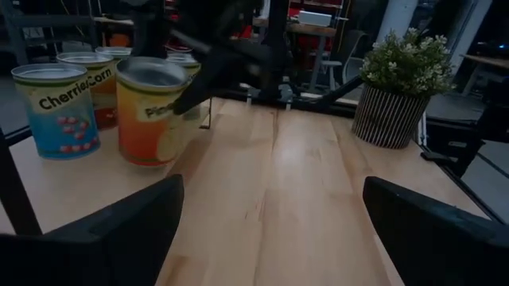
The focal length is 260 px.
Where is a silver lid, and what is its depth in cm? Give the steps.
Pixel: (151, 71)
Edge pixels: (116, 69), (186, 75)
Size in the image = √((186 - 116)² + (75 - 69)²) = 70 px
Physical size ≈ 6.7 cm
Depth = focal length × physical size / size in the image = 260 × 6.7 / 70 = 24.9 cm
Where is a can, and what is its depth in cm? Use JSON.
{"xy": [52, 83], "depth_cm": 26.8}
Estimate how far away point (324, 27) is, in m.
2.41
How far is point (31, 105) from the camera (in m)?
0.27
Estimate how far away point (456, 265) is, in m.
0.07
